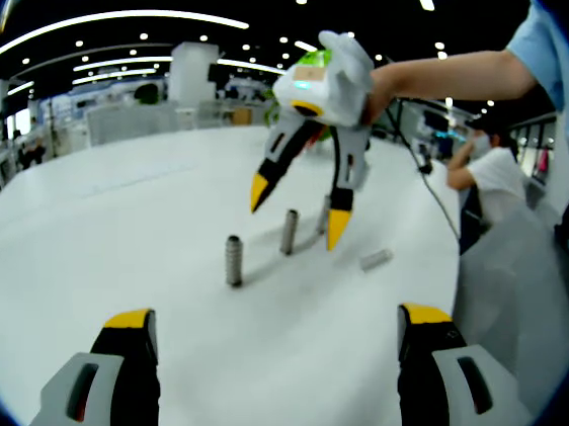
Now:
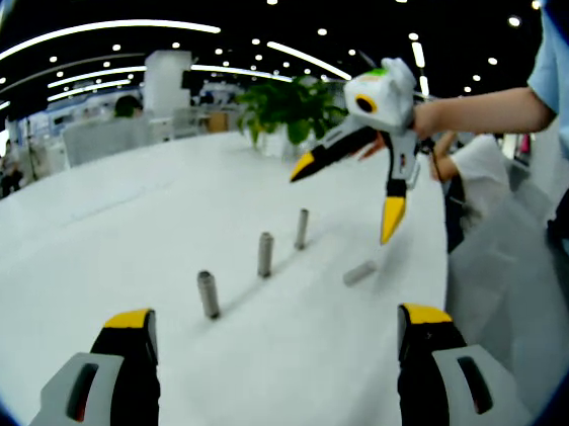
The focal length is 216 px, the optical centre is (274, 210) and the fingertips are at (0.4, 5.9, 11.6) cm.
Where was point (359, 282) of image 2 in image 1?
[375, 268]
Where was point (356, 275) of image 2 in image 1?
[373, 262]
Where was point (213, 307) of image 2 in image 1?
[236, 274]
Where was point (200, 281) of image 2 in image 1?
[229, 245]
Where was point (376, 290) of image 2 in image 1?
[390, 278]
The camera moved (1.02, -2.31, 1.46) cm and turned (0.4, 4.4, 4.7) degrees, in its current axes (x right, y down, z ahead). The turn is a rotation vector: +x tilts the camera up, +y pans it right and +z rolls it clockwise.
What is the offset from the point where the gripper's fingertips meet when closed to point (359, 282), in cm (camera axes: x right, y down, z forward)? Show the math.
Same point in image 1: (375, 268)
Lens distortion: too large to triangulate
Estimated depth ≈ 24.0 cm
Right of the camera ≈ 10.4 cm
Down from the camera ≈ 8.8 cm
From the fingertips = (right, down, depth) − fingertips = (10.4, 8.8, 24.0) − (0.4, 5.9, 11.6) = (10.0, 2.9, 12.4) cm
Between the fingers? no
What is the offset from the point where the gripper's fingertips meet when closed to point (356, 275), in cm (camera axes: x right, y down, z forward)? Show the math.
Same point in image 1: (373, 262)
Lens distortion: too large to triangulate
Estimated depth ≈ 23.8 cm
Right of the camera ≈ 9.9 cm
Down from the camera ≈ 7.9 cm
From the fingertips = (right, down, depth) − fingertips = (9.9, 7.9, 23.8) − (0.4, 5.9, 11.6) = (9.5, 2.0, 12.2) cm
Between the fingers? no
